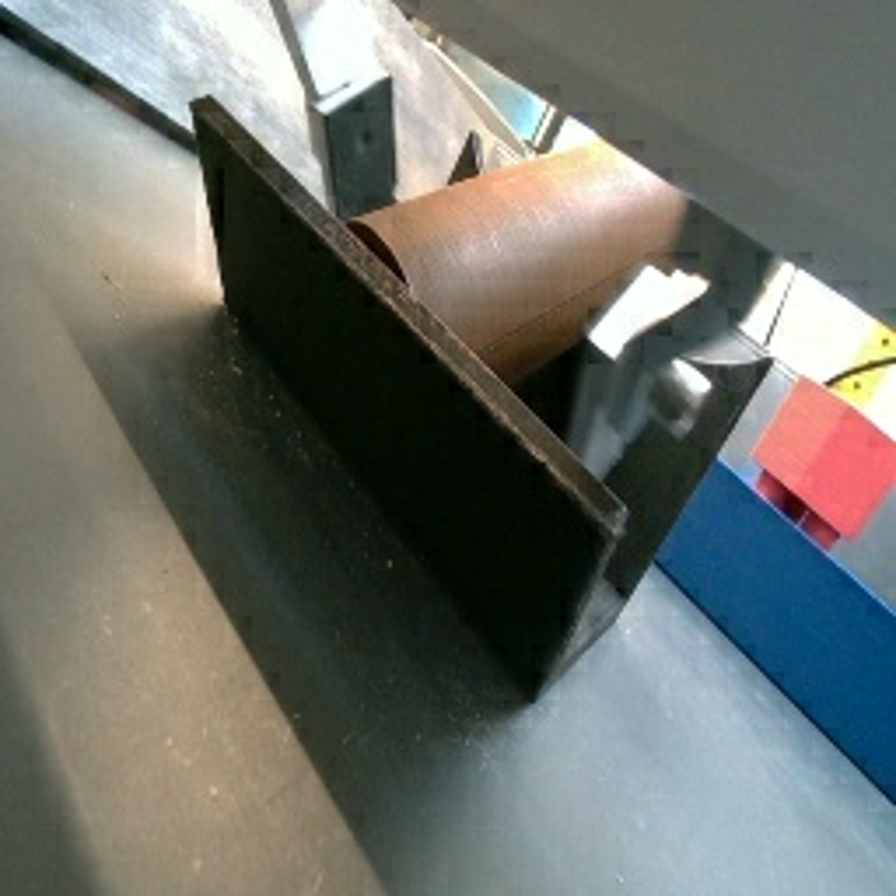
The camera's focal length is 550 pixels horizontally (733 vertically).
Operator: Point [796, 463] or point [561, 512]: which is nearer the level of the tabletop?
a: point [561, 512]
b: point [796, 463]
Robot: a
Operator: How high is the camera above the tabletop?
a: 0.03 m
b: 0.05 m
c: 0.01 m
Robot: b
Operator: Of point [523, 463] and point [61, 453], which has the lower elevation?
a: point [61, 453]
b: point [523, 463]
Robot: a
